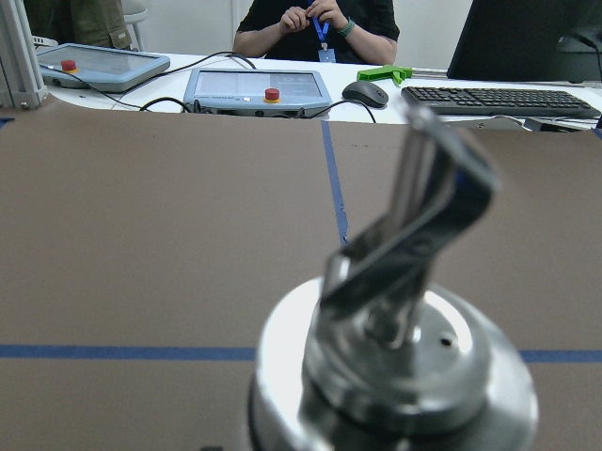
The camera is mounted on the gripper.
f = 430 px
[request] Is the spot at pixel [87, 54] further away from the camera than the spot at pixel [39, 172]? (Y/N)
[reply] Y.
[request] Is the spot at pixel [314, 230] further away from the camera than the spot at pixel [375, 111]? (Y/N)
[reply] N.
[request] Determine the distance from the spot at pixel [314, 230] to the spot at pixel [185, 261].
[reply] About 117 millimetres.
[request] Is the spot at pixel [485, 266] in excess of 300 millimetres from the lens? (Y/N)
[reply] Y.
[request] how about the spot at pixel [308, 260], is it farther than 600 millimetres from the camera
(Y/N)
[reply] N.
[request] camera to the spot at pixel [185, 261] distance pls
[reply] Roughly 349 millimetres.
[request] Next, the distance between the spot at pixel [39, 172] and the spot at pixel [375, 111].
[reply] roughly 687 millimetres
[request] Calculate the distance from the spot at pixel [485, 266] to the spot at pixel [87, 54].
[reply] Straight line: 1042 millimetres.
